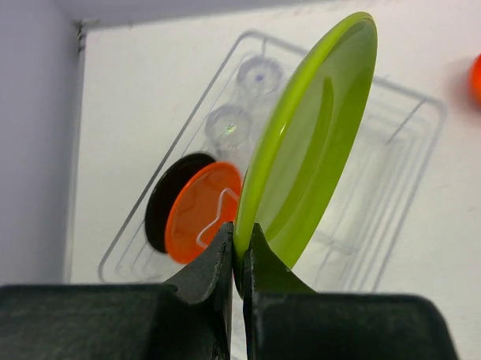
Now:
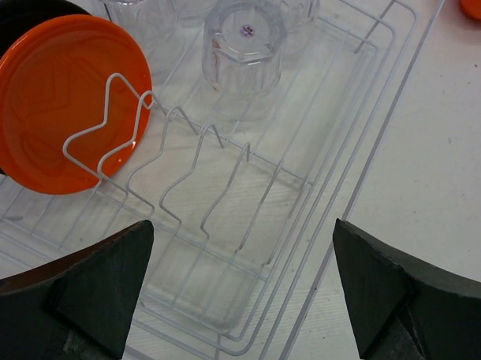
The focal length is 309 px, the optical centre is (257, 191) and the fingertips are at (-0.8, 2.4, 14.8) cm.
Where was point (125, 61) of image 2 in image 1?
[231, 180]
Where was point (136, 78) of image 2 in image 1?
[236, 187]
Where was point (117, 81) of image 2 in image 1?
[225, 191]
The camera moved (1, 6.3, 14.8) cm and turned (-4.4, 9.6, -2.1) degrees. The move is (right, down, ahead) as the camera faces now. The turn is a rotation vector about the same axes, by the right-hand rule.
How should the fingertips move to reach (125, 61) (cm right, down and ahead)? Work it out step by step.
Same point in image 1: (231, 180)
Lens distortion: small
Without the rotation = (231, 180) rotated by (4.4, -9.6, 2.1) degrees = (178, 153)
Shift in y = 153 − 61 = 92 px
Pixels from centre = 153 − 191 = -38 px
Depth = (focal length × move down − pixels from centre × move ahead) / shift = (309 × 6.3 − (-38) × 14.8) / 92 = (1946.7 − (-562.4)) / 92 = 2509.1 / 92 = 27.3 cm
Right of the camera ≈ -11.8 cm
Down from the camera ≈ -11.6 cm
From the fingertips = (right, down, depth) − fingertips = (-11.8, -11.6, 27.3) − (-0.8, 2.4, 14.8) = (-11.0, -14.0, 12.5) cm
If I closed now, would that point be between the fingertips? no
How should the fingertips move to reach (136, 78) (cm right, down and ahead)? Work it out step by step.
Same point in image 1: (236, 187)
Lens distortion: small
Without the rotation = (236, 187) rotated by (4.4, -9.6, 2.1) degrees = (183, 161)
Shift in y = 161 − 78 = 83 px
Pixels from centre = 161 − 191 = -30 px
Depth = (focal length × move down − pixels from centre × move ahead) / shift = (309 × 6.3 − (-30) × 14.8) / 83 = (1946.7 − (-444)) / 83 = 2390.7 / 83 = 28.8 cm
Right of the camera ≈ -11.4 cm
Down from the camera ≈ -10.7 cm
From the fingertips = (right, down, depth) − fingertips = (-11.4, -10.7, 28.8) − (-0.8, 2.4, 14.8) = (-10.6, -13.1, 14.0) cm
If I closed now, would that point be between the fingertips? no
